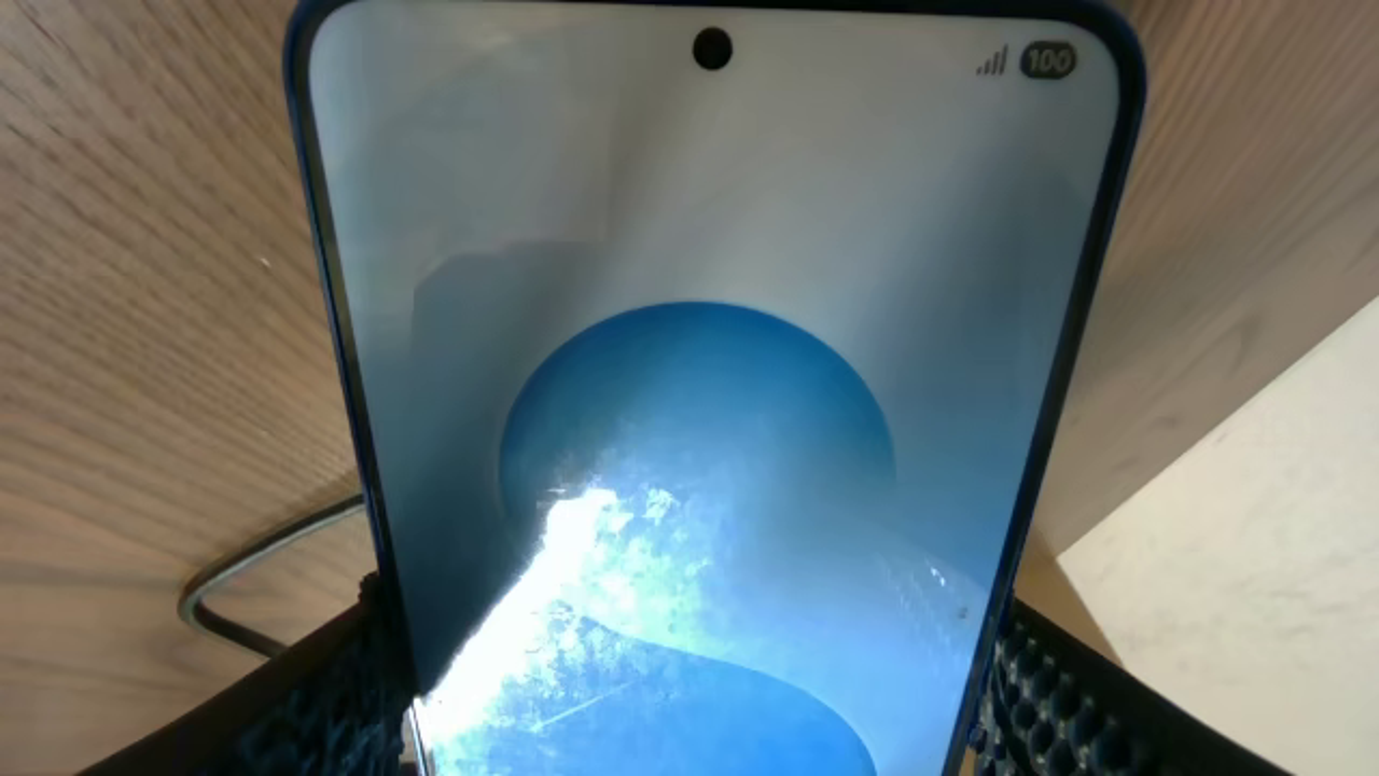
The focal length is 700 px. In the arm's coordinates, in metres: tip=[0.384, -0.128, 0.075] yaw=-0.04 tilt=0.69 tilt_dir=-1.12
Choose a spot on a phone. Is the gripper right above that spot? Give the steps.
Phone: pixel (712, 227)
Spot straight below the gripper: (688, 636)
Gap right in the picture ≈ 0.013 m
Gap up in the picture ≈ 0.048 m
Picture right, in the arm's axes = (cos(yaw), sin(yaw)) = (cos(-0.04), sin(-0.04)) = (0.999, -0.040)
Picture up, in the arm's axes = (-sin(yaw), cos(yaw)) = (0.040, 0.999)
Move = gap right · picture right + gap up · picture up = 0.013 · (0.999, -0.040) + 0.048 · (0.040, 0.999) = (0.015, 0.047) m
Goal = tip + move = (0.384, -0.128) + (0.015, 0.047) = (0.399, -0.081) m
Length of the move = √(0.015² + 0.047²) = 0.049 m
Lined up (within 0.02 m)? 0.049 ≥ 0.02, so no
